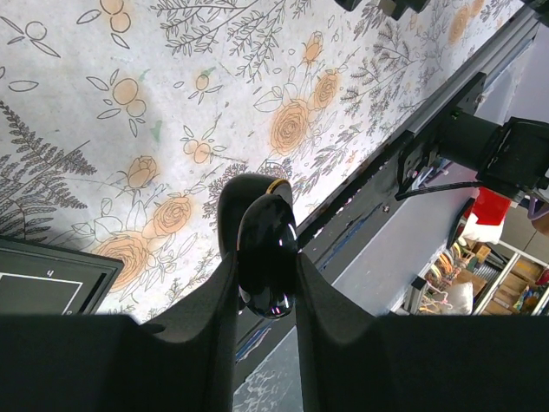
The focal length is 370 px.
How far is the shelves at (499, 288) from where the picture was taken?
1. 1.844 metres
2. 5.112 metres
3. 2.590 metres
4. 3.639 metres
4
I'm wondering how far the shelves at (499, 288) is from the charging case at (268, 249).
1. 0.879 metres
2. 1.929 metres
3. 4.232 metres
3
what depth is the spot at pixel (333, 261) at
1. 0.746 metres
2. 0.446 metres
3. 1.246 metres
2
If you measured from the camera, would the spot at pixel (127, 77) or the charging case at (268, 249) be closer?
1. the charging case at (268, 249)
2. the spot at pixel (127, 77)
1
